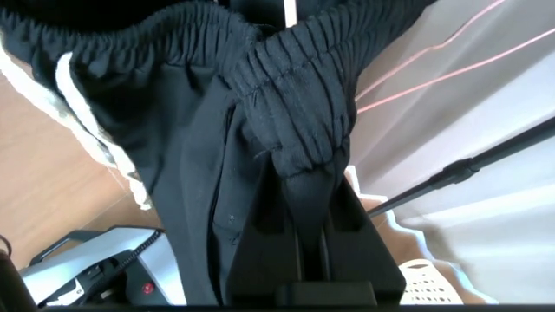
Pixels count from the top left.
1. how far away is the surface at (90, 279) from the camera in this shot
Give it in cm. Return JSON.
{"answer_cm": 84.0}
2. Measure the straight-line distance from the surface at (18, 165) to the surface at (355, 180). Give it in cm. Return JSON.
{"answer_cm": 147.5}
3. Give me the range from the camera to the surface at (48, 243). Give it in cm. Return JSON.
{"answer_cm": 105.0}
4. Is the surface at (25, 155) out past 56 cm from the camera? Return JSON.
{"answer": true}
